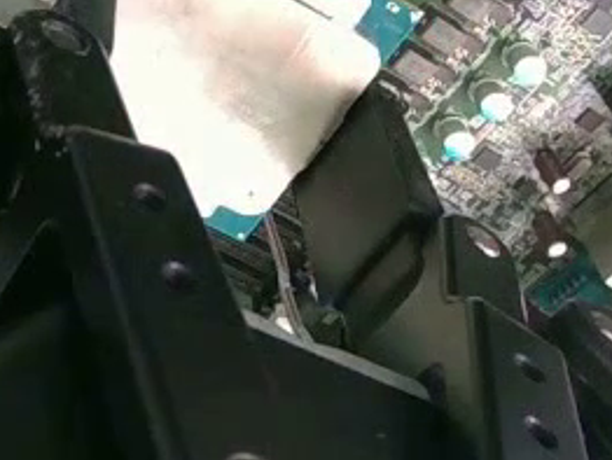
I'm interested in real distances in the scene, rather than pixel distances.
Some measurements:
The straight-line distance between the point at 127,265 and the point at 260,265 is 196 mm.
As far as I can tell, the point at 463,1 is 225 mm from the camera.
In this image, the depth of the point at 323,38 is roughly 144 mm.
